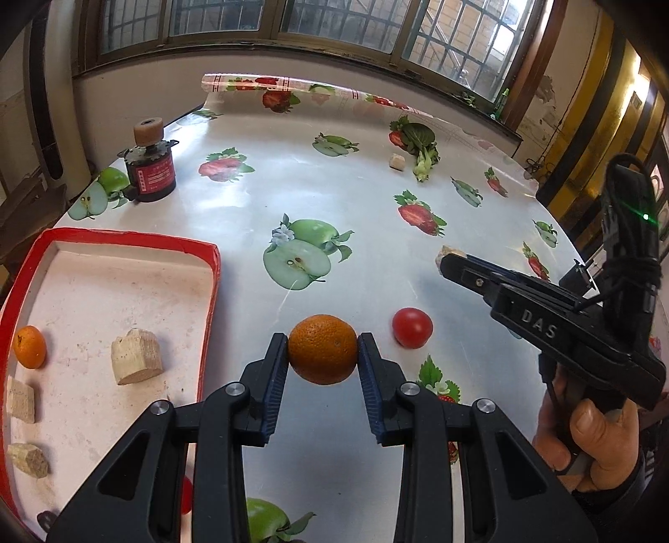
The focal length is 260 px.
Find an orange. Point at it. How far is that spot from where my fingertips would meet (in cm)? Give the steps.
Where the fingertips would meet: pixel (321, 341), depth ≈ 13.1 cm
Orange: pixel (321, 343), depth ≈ 11.0 cm
Ahead = object depth - fingertip depth = 11.0 - 13.1 = -2.1 cm
Right of the fingertips ≈ 0.0 cm
Down from the fingertips ≈ -0.4 cm
Total distance = sqrt(ahead^2 + right^2 + down^2) = sqrt((-2.1)^2 + 0.0^2 + (-0.4)^2) = 2.1 cm
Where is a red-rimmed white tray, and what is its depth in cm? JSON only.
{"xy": [166, 287], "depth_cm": 18.1}
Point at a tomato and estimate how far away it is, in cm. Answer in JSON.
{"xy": [412, 325], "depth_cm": 19.4}
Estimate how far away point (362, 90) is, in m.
0.977
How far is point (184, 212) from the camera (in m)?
0.242
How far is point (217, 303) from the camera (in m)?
0.190
